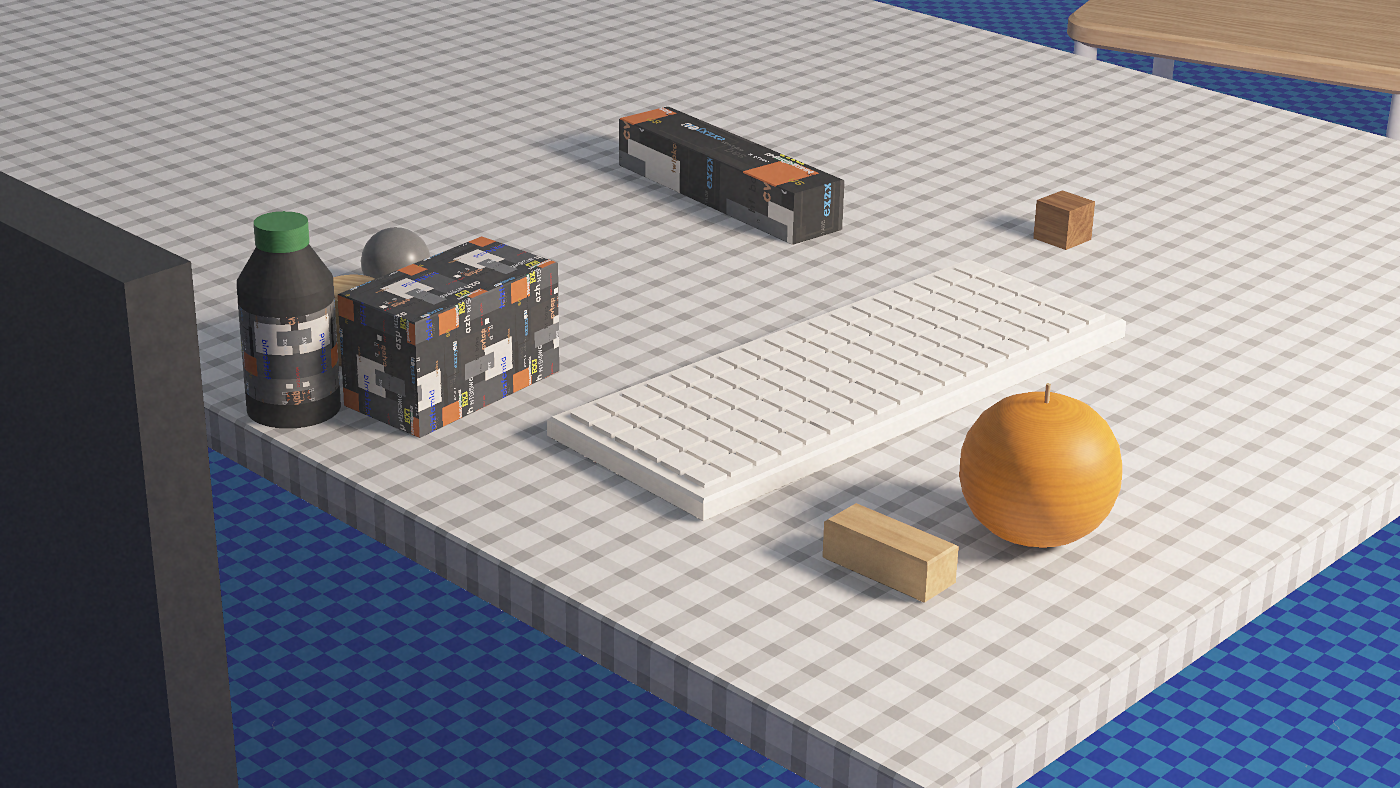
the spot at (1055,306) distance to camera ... 1.40 m
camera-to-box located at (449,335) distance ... 1.26 m
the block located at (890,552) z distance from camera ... 1.12 m
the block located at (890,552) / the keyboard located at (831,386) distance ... 0.20 m
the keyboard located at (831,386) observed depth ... 1.29 m
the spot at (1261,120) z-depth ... 1.78 m
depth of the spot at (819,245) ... 1.53 m
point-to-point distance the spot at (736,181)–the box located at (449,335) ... 0.36 m
